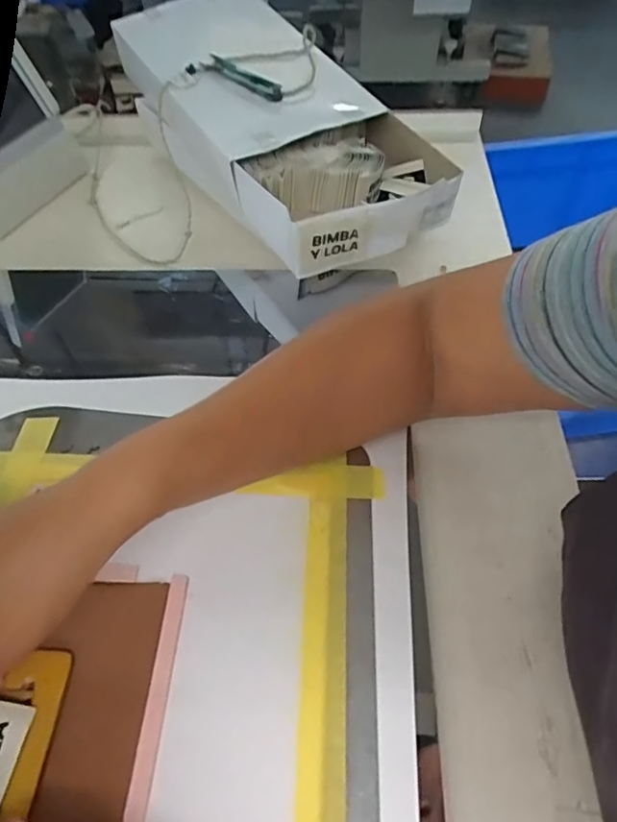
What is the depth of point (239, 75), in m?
0.509
